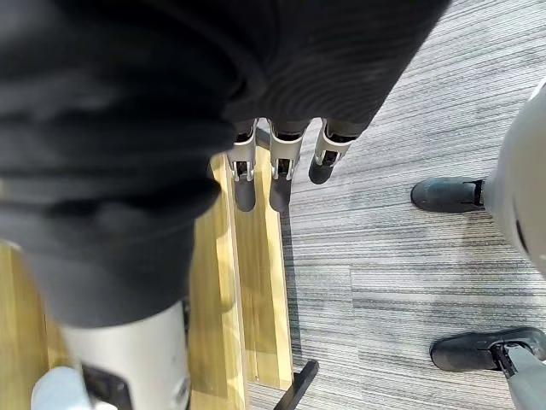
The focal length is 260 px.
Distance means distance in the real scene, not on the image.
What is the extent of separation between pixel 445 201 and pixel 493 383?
0.342 metres

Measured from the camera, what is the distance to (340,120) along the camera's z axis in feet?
0.287

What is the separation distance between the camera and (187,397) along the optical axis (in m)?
0.071

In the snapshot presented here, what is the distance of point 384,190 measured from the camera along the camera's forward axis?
0.538 metres

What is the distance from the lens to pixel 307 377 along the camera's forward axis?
0.563 metres

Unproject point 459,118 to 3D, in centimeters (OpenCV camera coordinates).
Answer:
(35.7, -18.0, 47.0)

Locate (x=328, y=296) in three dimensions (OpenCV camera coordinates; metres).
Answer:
(0.148, 0.191, 0.603)

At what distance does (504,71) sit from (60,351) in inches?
32.74

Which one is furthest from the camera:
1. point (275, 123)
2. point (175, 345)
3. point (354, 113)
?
point (275, 123)

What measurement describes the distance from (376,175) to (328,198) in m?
0.113

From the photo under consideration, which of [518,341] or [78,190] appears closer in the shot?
[78,190]

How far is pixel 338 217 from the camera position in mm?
588

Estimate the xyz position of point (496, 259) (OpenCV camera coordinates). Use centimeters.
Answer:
(41.0, 7.7, 45.0)

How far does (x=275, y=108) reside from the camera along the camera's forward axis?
0.249 feet

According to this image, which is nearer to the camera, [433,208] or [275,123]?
[275,123]

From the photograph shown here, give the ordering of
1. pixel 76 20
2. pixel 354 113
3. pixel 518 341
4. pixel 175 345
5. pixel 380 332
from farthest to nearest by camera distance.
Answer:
pixel 380 332 > pixel 518 341 > pixel 354 113 > pixel 175 345 > pixel 76 20

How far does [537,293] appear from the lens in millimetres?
422

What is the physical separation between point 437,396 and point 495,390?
9.9 cm

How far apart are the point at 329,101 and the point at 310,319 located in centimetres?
63.2

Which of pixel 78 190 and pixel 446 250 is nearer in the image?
pixel 78 190

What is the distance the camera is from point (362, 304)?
0.566 m

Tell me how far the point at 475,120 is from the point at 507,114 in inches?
1.78

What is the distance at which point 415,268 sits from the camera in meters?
0.513
